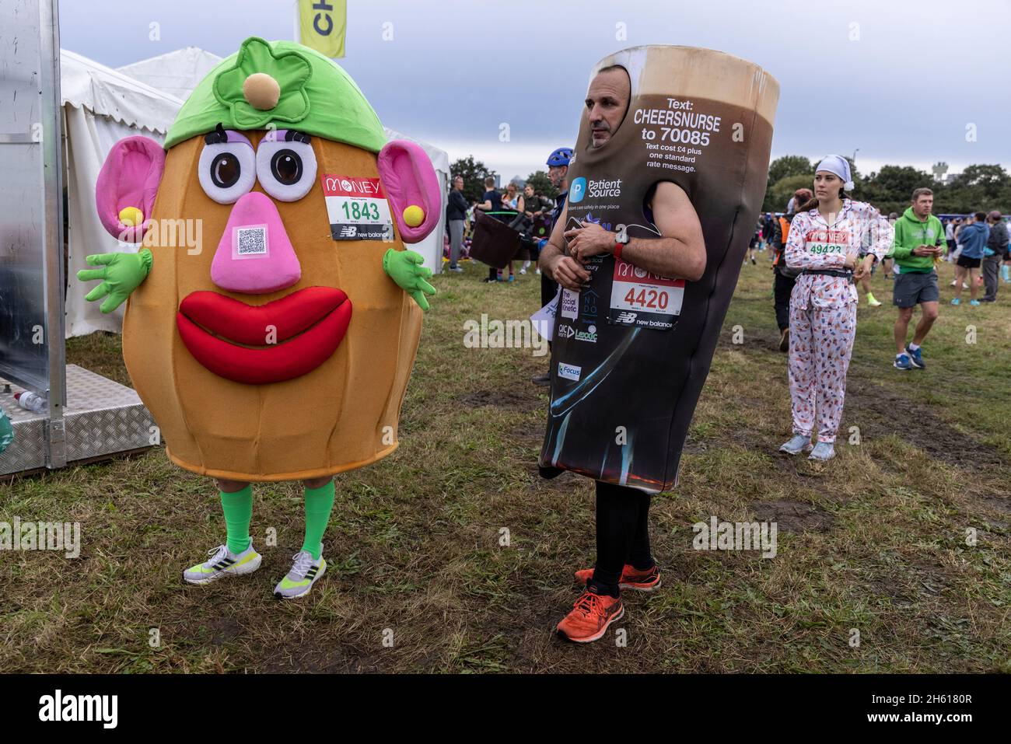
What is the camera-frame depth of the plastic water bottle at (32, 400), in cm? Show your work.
Opposite edges: (13, 397), (47, 406)
True span across the view ≈ 19.7 cm
Apparent span = √((47 - 13)² + (406 - 397)²) = 35 px
Focal length ≈ 700 px
Distance = focal length · true span / apparent span = 700 · 19.7 / 35 = 394.0 cm
